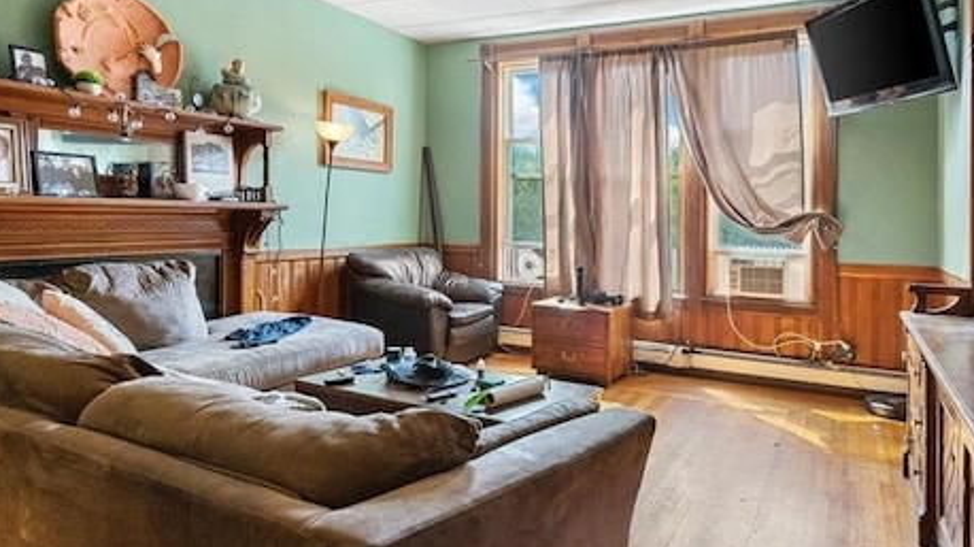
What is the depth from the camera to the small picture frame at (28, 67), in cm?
288.5
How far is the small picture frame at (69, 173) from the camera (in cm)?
306.8
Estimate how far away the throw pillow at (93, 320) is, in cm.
251.0
